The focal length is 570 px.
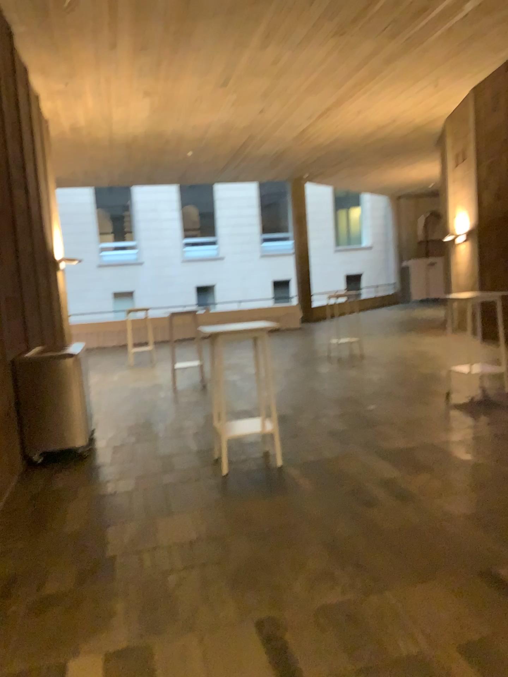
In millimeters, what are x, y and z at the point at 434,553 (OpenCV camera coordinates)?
(979, 1199, 3057)

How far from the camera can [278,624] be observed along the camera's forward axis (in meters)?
2.52

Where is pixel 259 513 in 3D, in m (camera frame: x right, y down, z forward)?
(0.04, 1.22, 3.78)

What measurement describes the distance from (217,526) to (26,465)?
7.35ft

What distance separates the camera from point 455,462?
4406mm

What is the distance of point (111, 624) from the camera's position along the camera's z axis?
2623 mm

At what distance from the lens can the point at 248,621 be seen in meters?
2.56

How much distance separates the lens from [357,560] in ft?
9.99

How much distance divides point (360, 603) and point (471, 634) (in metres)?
0.50

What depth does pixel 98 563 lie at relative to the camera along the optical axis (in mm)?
3234

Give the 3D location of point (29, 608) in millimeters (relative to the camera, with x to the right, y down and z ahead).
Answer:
(-1124, 1393, 2840)

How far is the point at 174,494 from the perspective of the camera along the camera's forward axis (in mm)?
4223

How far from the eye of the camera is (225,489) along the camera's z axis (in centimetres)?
426

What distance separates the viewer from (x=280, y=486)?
4234mm
